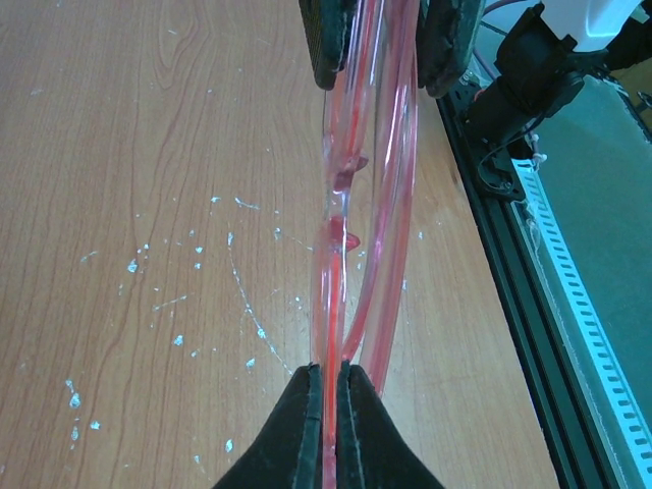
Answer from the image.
The depth of pixel (519, 226) is 17.6 inches.
Seen from the camera, pixel (612, 334) lies at a depth of 16.7 inches.
Along the camera's viewing axis, pixel (561, 231) is 18.8 inches out.
Taking pixel (230, 50) as the reference, pixel (587, 137) is farther away by 10.3 inches.
Checking pixel (574, 414) against pixel (575, 151), the farther from the camera turns out to be pixel (575, 151).
